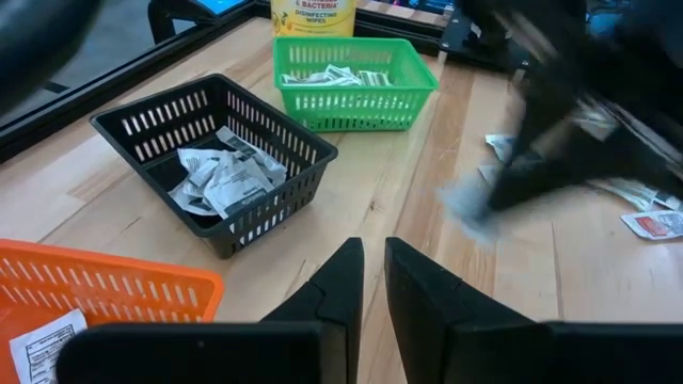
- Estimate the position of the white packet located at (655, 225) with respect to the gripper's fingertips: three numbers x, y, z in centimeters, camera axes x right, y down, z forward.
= (26.2, 0.7, 18.9)
